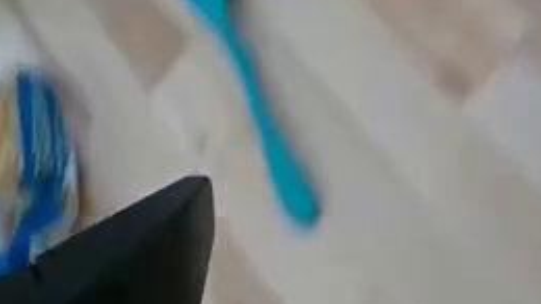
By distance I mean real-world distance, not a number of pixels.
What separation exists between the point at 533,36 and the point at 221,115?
0.574 ft

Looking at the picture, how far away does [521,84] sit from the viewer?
27.5 cm

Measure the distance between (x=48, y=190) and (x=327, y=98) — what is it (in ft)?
0.605

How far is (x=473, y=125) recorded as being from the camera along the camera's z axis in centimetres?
28.8

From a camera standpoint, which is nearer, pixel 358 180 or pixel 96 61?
pixel 358 180

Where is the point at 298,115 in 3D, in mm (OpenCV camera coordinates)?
(15, -19, 346)

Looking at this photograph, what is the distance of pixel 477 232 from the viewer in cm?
28.5

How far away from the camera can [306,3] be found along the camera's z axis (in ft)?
1.132

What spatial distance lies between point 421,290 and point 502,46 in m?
0.113

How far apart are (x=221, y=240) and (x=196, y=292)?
0.270 meters

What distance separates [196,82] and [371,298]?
0.157 metres

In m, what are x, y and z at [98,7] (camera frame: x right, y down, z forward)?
(-0.108, -0.093, 0.446)

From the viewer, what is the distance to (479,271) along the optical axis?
0.933ft

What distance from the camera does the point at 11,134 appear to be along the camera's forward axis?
42.6 cm

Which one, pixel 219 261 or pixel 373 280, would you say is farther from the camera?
pixel 219 261

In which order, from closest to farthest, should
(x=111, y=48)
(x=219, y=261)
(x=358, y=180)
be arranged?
(x=358, y=180), (x=219, y=261), (x=111, y=48)

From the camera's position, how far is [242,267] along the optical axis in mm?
365

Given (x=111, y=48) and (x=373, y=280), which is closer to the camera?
(x=373, y=280)

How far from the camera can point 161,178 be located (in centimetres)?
40.4

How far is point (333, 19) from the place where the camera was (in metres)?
0.335

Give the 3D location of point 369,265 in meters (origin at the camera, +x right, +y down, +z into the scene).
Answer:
(0.047, 0.053, 0.318)

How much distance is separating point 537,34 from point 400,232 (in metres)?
0.107

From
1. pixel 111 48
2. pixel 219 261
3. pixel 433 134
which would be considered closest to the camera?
pixel 433 134
